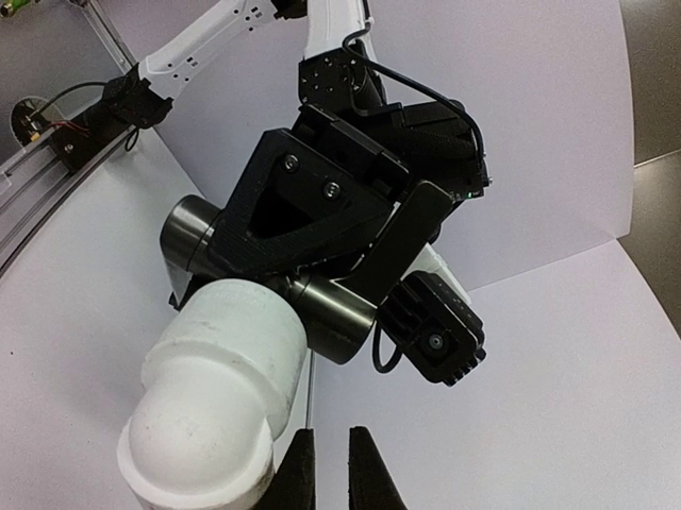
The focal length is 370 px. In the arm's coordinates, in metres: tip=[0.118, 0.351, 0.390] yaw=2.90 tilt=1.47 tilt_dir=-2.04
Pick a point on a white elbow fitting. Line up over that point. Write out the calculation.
White elbow fitting: at (220, 374)
Spot straight below the gripper: left of the picture
Gap right in the picture ≈ -0.043 m (measured parallel to the ground, though from here the point appears right of the landing spot)
Gap up in the picture ≈ 0.000 m
Picture right, in the arm's axes = (cos(yaw), sin(yaw)) = (cos(2.90), sin(2.90)) = (-0.971, 0.239)
Picture up, in the arm's axes = (-sin(yaw), cos(yaw)) = (-0.239, -0.971)
Move = gap right × picture right + gap up × picture up = -0.043 × (-0.971, 0.239) + 0.000 × (-0.239, -0.971) = (0.042, -0.010) m
Target = tip + move = (0.118, 0.351) + (0.042, -0.010) = (0.160, 0.341) m
Length of the move = √(0.042² + (-0.010)²) = 0.043 m
Lined up before the move (within 0.02 m)? 0.043 ≥ 0.02, so no
